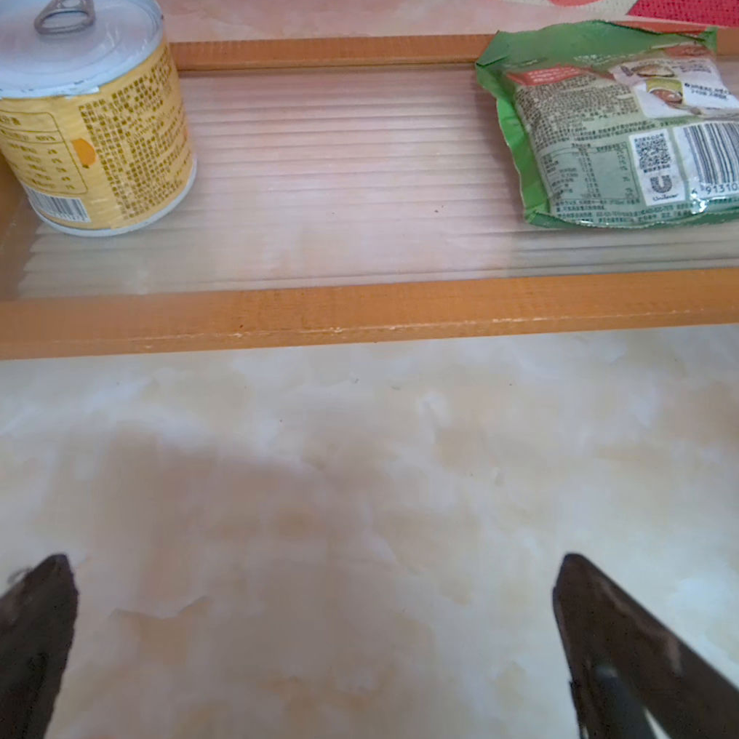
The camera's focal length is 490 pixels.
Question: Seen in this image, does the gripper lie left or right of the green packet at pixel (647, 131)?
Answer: left

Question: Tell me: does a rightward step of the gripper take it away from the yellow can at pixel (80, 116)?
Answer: yes

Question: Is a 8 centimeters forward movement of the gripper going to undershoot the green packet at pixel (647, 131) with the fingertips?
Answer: yes

